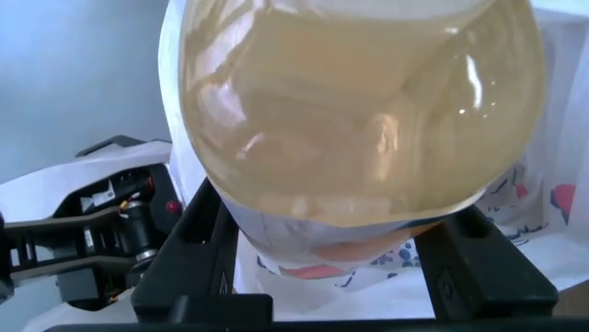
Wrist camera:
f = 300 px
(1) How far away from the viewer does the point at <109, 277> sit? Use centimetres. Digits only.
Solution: 81.6
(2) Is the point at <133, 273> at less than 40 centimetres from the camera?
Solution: No
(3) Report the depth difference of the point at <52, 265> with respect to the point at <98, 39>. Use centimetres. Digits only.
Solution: -50.0
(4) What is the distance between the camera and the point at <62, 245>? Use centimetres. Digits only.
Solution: 66.2
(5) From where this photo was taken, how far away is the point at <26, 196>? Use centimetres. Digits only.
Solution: 75.6
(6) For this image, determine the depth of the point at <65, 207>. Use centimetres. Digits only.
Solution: 76.2
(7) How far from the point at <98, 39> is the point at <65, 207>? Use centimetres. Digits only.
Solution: 69.0
